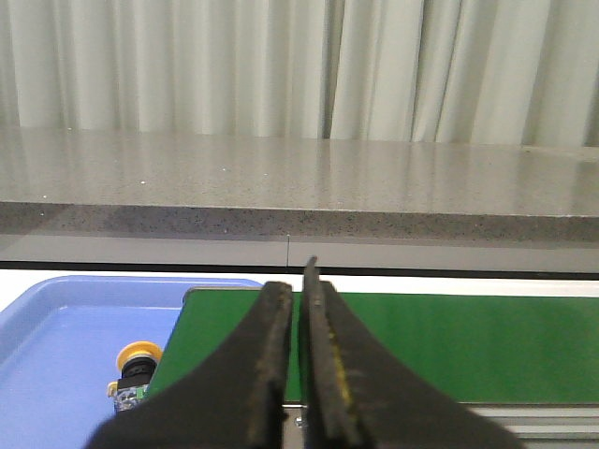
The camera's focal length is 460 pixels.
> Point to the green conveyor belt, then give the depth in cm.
x=448, y=341, 37.2 cm
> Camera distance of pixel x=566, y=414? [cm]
30.4
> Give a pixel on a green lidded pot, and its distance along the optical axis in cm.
Green lidded pot not found.
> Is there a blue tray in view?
Yes.
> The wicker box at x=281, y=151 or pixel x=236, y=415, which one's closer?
No wicker box in this image.
